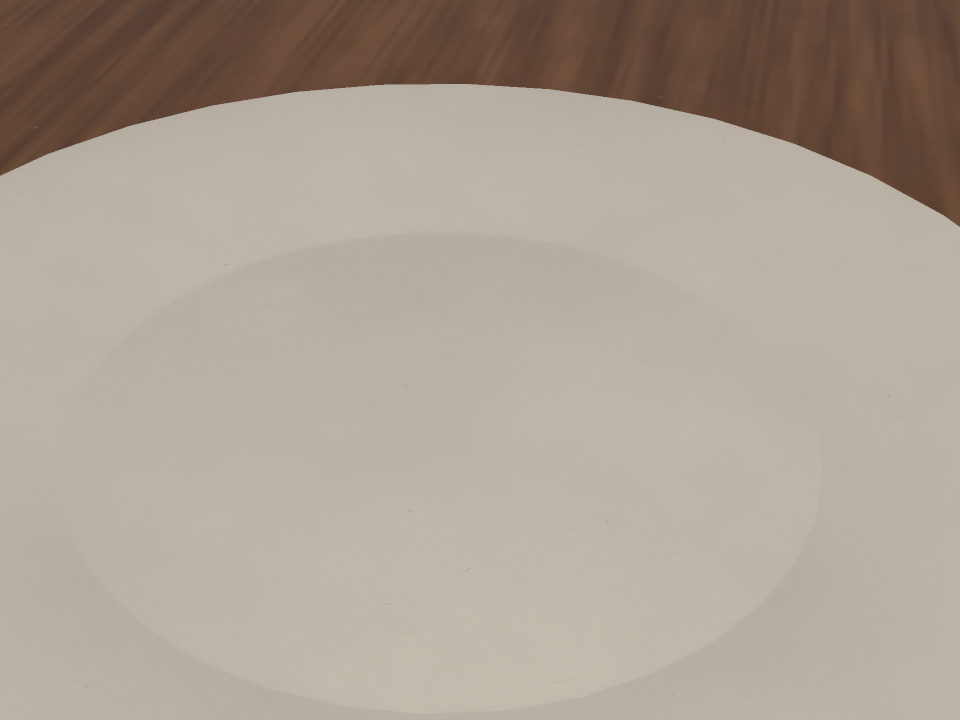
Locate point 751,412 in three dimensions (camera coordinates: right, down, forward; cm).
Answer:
(4.9, 0.9, 25.7)

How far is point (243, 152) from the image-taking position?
0.317 m

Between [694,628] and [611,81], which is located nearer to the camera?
[694,628]

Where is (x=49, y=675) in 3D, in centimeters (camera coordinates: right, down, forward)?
(-5.9, 4.3, 19.5)

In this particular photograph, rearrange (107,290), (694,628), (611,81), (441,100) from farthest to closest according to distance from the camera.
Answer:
(611,81)
(441,100)
(107,290)
(694,628)

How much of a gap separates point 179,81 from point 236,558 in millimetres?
191

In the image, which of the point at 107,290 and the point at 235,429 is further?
the point at 107,290

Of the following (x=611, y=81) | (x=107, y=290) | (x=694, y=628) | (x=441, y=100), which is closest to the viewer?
(x=694, y=628)

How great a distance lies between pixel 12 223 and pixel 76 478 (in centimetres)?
7.3

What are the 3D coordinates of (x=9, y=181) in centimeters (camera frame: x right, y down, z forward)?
(-9.8, -3.7, 29.7)

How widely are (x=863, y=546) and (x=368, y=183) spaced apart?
0.465 ft

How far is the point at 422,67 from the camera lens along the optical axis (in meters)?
0.387

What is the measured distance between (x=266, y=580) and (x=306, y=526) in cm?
1.3

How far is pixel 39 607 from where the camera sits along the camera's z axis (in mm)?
209

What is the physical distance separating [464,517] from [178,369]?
67 mm

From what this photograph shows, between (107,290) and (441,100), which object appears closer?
(107,290)

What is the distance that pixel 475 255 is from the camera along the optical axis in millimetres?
300

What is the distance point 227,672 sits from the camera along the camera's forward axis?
0.671ft

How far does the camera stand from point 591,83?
1.249 ft

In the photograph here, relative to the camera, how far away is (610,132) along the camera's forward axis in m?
0.326

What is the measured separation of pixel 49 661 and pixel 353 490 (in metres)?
0.059

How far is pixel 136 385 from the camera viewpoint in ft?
0.854

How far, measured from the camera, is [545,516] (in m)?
0.233
